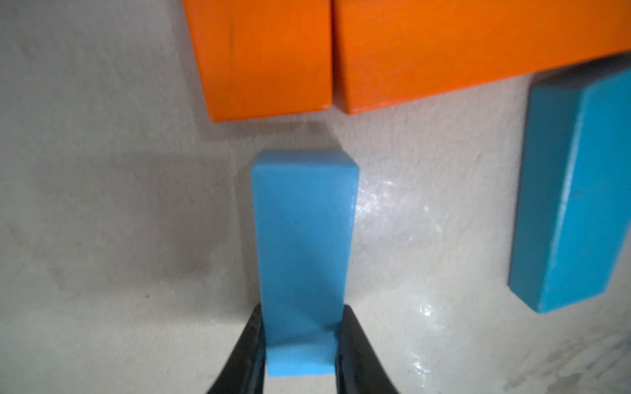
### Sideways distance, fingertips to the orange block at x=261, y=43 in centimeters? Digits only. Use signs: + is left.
1.1

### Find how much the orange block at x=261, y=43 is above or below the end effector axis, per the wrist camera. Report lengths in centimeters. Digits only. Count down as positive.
-9.4

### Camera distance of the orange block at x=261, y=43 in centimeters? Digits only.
5.0

